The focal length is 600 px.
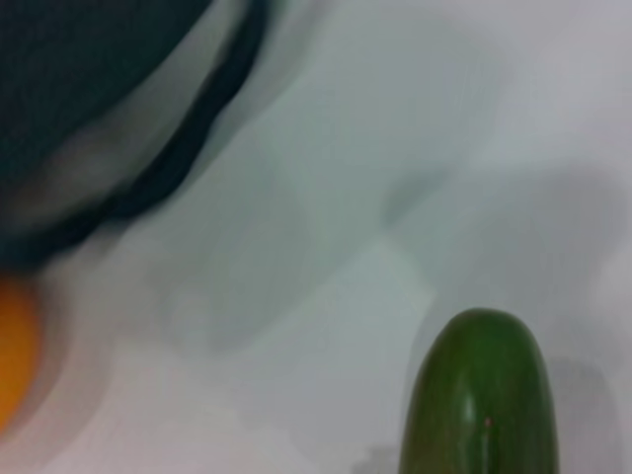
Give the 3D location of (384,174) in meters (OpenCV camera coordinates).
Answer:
(0.031, -0.033, 0.301)

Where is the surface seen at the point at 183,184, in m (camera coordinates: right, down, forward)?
(-0.070, -0.028, 0.300)

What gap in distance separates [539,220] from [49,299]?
23.6cm

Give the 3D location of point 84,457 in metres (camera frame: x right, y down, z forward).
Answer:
(-0.101, 0.093, 0.257)

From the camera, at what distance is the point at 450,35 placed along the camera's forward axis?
322 millimetres

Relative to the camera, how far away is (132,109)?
311 mm

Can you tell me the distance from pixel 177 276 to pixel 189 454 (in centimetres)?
8.0

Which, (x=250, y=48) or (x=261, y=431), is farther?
(x=250, y=48)

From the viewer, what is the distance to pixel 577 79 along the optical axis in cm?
31.9

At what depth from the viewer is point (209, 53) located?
32.2cm

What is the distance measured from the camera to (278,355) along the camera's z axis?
273 millimetres

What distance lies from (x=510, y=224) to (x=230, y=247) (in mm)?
136

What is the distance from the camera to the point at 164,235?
29.1 centimetres

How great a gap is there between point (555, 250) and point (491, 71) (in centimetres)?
10.1

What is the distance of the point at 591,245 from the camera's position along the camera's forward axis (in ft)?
0.938

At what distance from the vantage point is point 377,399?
0.865 feet

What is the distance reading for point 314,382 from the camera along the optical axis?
10.55 inches

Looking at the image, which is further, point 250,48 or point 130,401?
point 250,48

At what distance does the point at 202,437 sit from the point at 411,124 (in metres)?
0.181

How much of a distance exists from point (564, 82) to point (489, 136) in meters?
0.052
